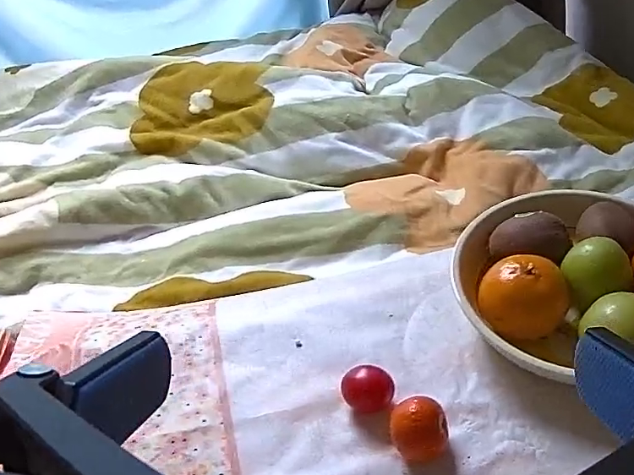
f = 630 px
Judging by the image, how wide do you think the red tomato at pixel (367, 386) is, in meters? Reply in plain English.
My estimate is 0.034 meters.
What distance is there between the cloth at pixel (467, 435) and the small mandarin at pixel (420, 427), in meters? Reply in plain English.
Around 0.043 meters.
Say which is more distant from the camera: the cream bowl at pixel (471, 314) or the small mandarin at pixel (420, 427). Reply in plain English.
My answer is the cream bowl.
